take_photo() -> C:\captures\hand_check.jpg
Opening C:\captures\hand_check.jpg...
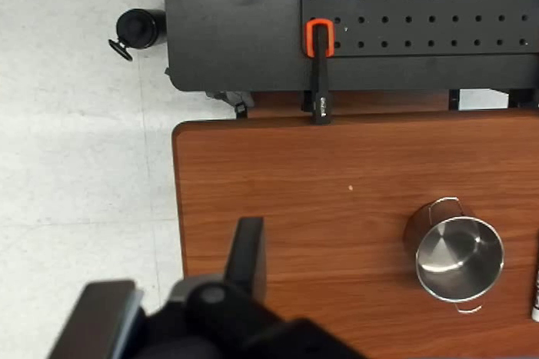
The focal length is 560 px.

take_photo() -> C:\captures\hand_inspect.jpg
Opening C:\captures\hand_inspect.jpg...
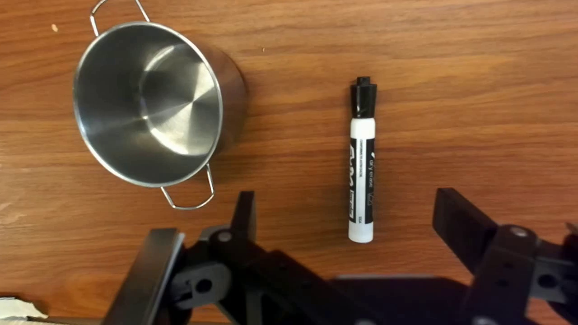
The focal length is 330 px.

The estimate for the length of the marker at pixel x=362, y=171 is 13.3 cm.
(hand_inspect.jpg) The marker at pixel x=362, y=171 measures 1.9 cm across.
